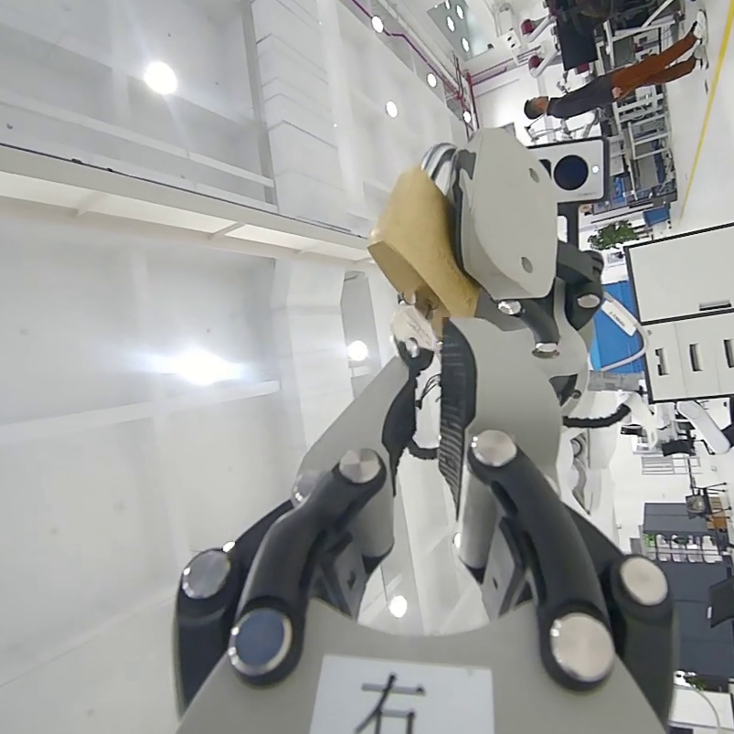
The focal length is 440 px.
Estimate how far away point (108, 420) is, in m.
3.299
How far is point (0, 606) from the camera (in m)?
2.727
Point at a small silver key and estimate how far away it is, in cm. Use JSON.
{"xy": [409, 327], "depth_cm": 13.9}
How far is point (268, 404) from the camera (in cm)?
413.4
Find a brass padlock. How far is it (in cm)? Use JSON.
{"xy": [415, 249], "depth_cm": 13.1}
